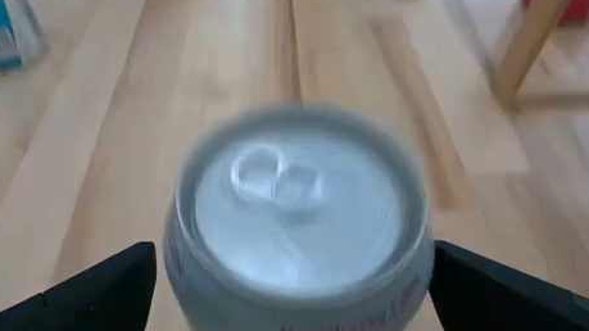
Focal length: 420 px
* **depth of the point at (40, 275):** 203 mm
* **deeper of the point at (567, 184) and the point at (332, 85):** the point at (332, 85)
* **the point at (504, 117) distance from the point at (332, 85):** 119 mm
